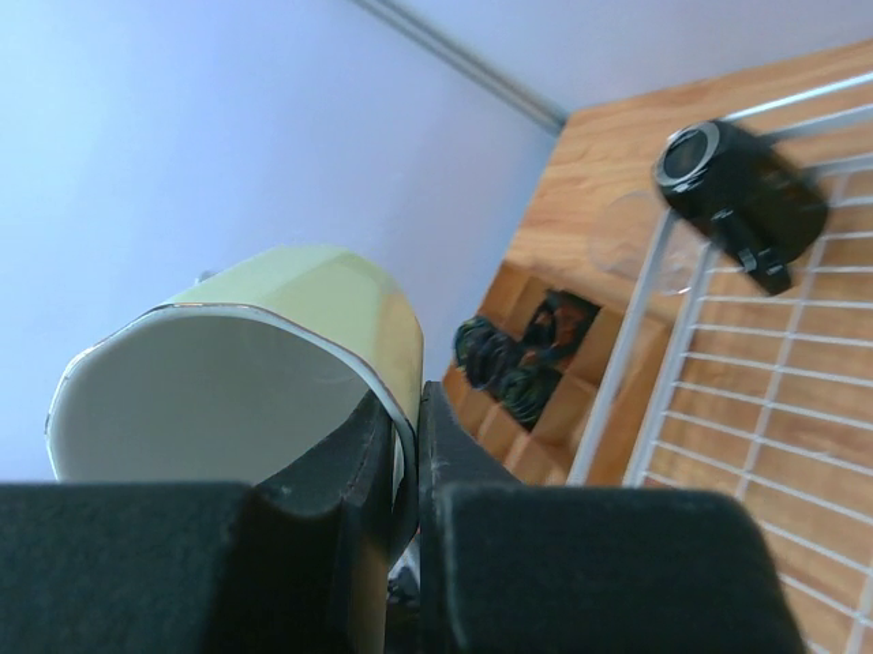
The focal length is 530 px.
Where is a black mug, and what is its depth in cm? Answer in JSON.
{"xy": [746, 198], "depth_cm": 35.8}
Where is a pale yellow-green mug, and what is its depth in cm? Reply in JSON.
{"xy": [238, 374], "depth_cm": 16.4}
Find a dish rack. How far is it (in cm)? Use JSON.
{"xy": [759, 414], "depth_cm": 42.2}
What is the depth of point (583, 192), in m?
0.759
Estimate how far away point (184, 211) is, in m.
0.771
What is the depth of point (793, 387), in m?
0.408
